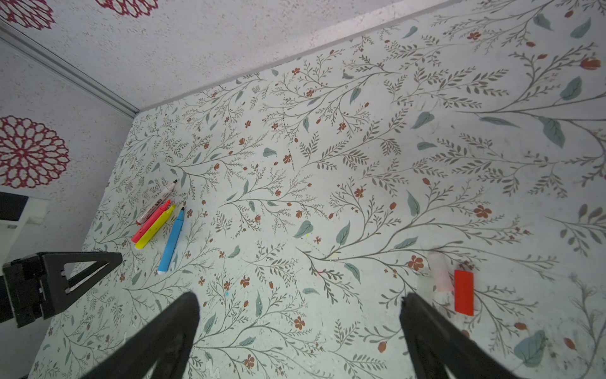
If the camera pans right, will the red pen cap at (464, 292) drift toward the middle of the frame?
Yes
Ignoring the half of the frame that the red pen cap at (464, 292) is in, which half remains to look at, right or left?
Left
